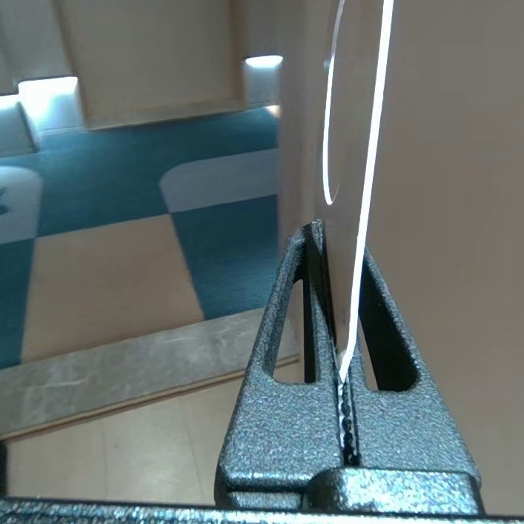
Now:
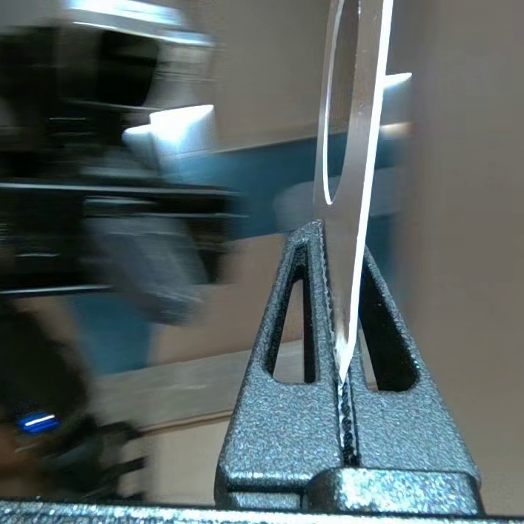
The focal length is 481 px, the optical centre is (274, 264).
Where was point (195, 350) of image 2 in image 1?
[72, 343]
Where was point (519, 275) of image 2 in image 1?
[392, 252]
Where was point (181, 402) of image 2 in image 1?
[58, 401]
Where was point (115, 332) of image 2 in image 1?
out of view
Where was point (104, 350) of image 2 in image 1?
out of view
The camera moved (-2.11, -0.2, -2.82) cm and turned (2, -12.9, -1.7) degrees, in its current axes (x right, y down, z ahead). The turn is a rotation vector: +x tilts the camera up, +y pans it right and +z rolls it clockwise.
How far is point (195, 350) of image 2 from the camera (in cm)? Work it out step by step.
Match in image 1: (72, 343)
Lens distortion: small
Corrected for the turn = (72, 343) rotated by (-2, 12.9, 1.7) degrees = (187, 351)
Disparity in x = 187 − 195 = -8 px, too small to triangulate
Depth by eye ≈ 151.9 cm
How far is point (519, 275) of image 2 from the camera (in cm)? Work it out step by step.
Match in image 1: (392, 252)
Lens distortion: small
Corrected for the turn = (392, 252) rotated by (-2, 12.9, 1.7) degrees = (516, 274)
Disparity in x = 516 − 519 = -3 px, too small to triangulate
Depth by eye ≈ 59.9 cm
